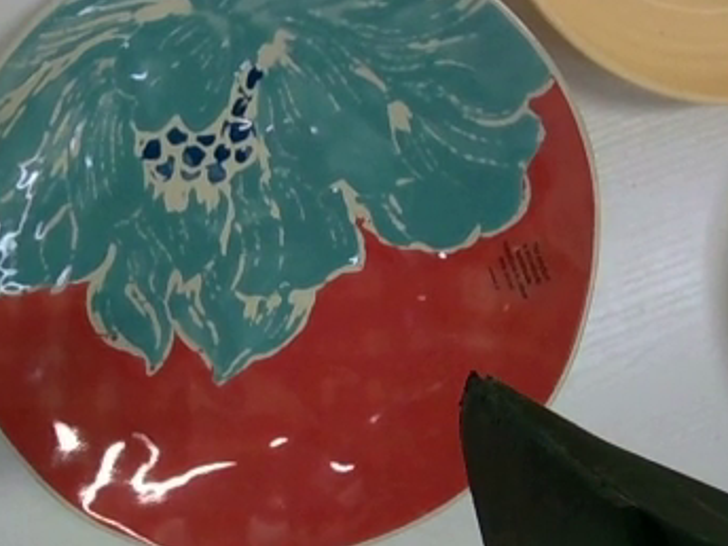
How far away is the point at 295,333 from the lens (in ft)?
0.945

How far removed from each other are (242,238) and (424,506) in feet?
0.382

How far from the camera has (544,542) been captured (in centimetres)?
11.1

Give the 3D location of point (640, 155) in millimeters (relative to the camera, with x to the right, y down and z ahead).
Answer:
(98, -42, 313)

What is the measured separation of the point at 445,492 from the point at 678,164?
14.6 cm

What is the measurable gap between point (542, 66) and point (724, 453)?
0.613 feet

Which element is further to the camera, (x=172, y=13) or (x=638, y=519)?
(x=172, y=13)

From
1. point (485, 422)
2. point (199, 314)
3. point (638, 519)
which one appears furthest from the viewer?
point (199, 314)

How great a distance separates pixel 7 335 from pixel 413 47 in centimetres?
15.8

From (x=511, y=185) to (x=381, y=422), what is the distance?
0.094m

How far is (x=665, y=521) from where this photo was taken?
0.084 metres

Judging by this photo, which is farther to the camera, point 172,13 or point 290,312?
point 290,312

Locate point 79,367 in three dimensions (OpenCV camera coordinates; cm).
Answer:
(-9.5, 3.1, 26.6)

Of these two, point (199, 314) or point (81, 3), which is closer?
point (81, 3)

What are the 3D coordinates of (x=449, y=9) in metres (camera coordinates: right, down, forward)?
(0.025, -0.081, 0.261)

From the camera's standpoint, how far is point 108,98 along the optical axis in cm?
24.9

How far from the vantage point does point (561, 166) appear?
0.929ft

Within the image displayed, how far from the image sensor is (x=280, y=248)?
27.9 cm

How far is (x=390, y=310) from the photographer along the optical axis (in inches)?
11.54

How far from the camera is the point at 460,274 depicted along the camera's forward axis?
29.4 cm

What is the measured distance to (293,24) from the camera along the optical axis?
0.257 meters

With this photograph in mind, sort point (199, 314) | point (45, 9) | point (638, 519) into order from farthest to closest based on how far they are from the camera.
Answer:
point (199, 314)
point (45, 9)
point (638, 519)

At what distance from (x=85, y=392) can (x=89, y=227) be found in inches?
2.20
